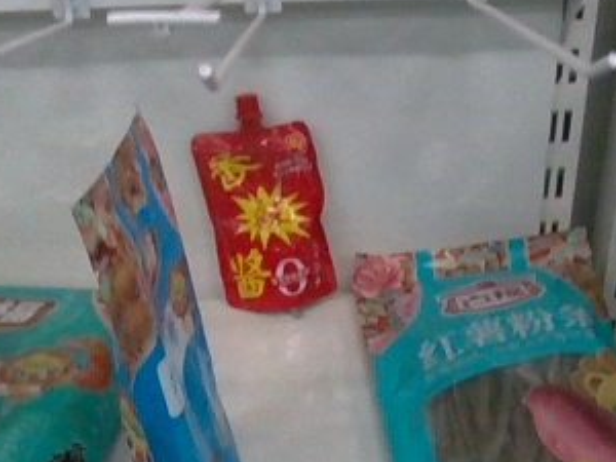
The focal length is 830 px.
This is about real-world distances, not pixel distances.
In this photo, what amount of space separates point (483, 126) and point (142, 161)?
33.2cm

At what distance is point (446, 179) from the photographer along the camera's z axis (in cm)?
69.1

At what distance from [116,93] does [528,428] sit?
0.40m

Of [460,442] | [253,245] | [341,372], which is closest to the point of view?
[460,442]

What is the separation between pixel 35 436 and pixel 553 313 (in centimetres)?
35.3

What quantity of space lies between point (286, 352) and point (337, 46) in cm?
23.8

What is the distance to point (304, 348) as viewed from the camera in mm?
647

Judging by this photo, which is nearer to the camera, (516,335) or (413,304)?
(516,335)

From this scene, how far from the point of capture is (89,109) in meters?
0.66

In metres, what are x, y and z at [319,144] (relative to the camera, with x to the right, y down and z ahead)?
(0.009, -0.068, 0.674)

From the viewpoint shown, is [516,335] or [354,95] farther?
[354,95]

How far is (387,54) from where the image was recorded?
64.4 cm

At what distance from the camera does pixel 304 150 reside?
66.2cm

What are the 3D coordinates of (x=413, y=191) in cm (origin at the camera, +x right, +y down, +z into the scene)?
(8.8, -3.2, 69.4)

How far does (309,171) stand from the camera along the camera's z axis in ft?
2.20

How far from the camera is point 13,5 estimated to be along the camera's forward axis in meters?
0.59

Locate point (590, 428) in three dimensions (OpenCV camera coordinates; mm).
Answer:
(165, 115, 468)

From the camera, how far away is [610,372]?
1.702ft

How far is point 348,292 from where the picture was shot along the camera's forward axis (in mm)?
718

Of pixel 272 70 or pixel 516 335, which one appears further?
pixel 272 70

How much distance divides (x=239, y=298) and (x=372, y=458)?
8.67 inches

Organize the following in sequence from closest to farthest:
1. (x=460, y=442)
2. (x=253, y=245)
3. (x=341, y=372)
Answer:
1. (x=460, y=442)
2. (x=341, y=372)
3. (x=253, y=245)

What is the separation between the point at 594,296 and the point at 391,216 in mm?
179
